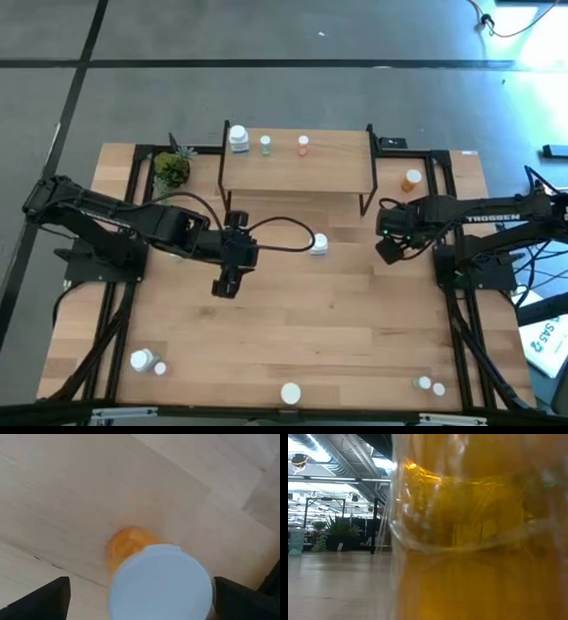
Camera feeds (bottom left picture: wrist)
Prompt: How far the fingers are from the orange bottle at pixel x=157, y=590? Measure in inches. Use a full sentence.
Response: The gap from the gripper tips to the orange bottle at pixel x=157, y=590 is around 0.6 inches.

